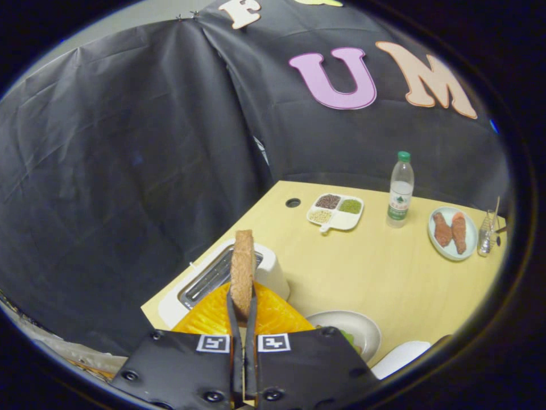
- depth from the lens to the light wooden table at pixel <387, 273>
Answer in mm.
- 339 mm.
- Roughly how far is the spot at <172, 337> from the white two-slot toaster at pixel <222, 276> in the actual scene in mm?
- 223 mm.
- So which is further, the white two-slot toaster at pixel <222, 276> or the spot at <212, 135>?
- The spot at <212, 135>.
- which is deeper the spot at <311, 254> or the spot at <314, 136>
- The spot at <314, 136>.
